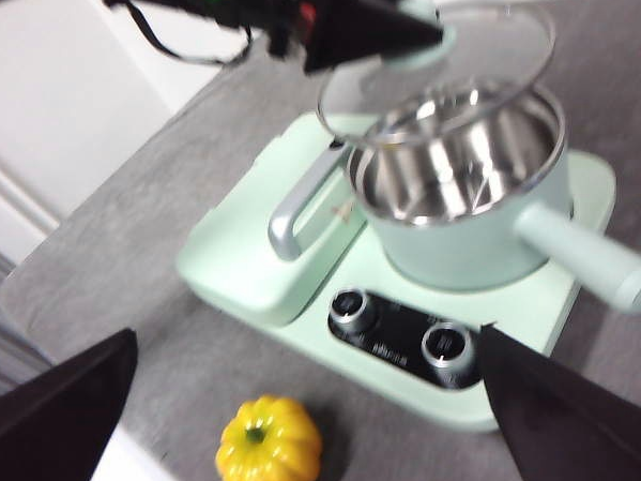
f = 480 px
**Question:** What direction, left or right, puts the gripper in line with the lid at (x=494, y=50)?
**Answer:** right

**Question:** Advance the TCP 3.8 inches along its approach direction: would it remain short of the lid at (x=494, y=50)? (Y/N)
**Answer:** Y

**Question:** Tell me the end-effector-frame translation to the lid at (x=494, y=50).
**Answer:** right by 4.8 inches; up by 2.5 inches; forward by 9.2 inches

